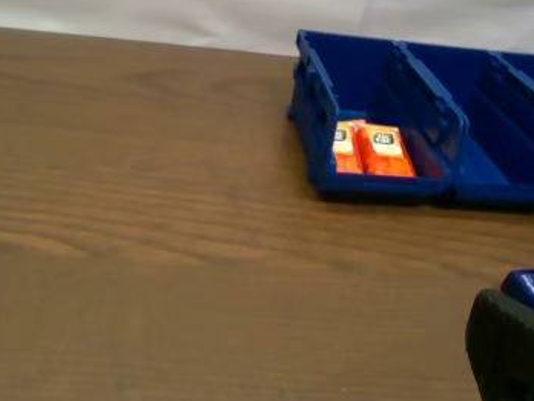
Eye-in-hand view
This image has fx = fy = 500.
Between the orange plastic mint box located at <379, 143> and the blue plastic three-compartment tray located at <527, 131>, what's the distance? About 13.5 cm
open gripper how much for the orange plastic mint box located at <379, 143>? About 3.9 cm
